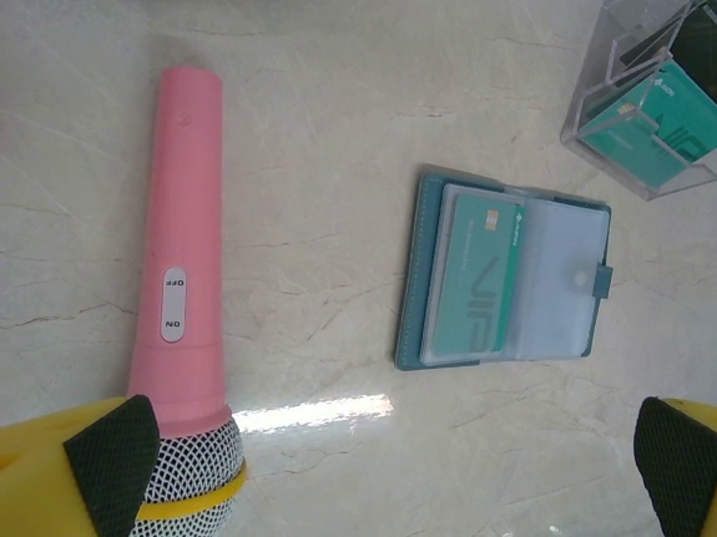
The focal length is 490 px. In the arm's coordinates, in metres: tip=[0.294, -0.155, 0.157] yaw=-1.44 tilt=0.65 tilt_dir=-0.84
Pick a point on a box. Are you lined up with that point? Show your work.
Box: pixel (596, 90)
Spot straight below the gripper: (222, 295)
Gap right in the picture ≈ 0.222 m
Gap up in the picture ≈ 0.103 m
Picture right, in the arm's axes = (cos(yaw), sin(yaw)) = (cos(-1.44), sin(-1.44)) = (0.130, -0.991)
Picture up, in the arm's axes = (-sin(yaw), cos(yaw)) = (0.991, 0.130)
Move = gap right × picture right + gap up × picture up = 0.222 × (0.130, -0.991) + 0.103 × (0.991, 0.130) = (0.131, -0.207) m
Goal = tip + move = (0.294, -0.155) + (0.131, -0.207) = (0.425, -0.362) m
Length of the move = √(0.131² + (-0.207)²) = 0.245 m
Lined up (within 0.02 m)? 0.245 ≥ 0.02, so no
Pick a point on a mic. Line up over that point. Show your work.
Mic: pixel (188, 251)
Spot straight below the gripper: (222, 295)
Gap right in the picture ≈ -0.017 m
Gap up in the picture ≈ 0.023 m
Picture right, in the arm's axes = (cos(yaw), sin(yaw)) = (cos(-1.44), sin(-1.44)) = (0.130, -0.991)
Picture up, in the arm's axes = (-sin(yaw), cos(yaw)) = (0.991, 0.130)
Move = gap right × picture right + gap up × picture up = -0.017 × (0.130, -0.991) + 0.023 × (0.991, 0.130) = (0.021, 0.020) m
Goal = tip + move = (0.294, -0.155) + (0.021, 0.020) = (0.315, -0.135) m
Length of the move = √(0.021² + 0.020²) = 0.029 m
Already lined up (within 0.02 m)? 0.029 ≥ 0.02, so no
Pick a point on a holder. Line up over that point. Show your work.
Holder: pixel (410, 314)
Spot straight below the gripper: (222, 295)
Gap right in the picture ≈ 0.091 m
Gap up in the picture ≈ -0.020 m
Picture right, in the arm's axes = (cos(yaw), sin(yaw)) = (cos(-1.44), sin(-1.44)) = (0.130, -0.991)
Picture up, in the arm's axes = (-sin(yaw), cos(yaw)) = (0.991, 0.130)
Move = gap right × picture right + gap up × picture up = 0.091 × (0.130, -0.991) + (-0.020) × (0.991, 0.130) = (-0.008, -0.093) m
Goal = tip + move = (0.294, -0.155) + (-0.008, -0.093) = (0.286, -0.248) m
Length of the move = √((-0.008)² + (-0.093)²) = 0.093 m
Already lined up (within 0.02 m)? 0.093 ≥ 0.02, so no
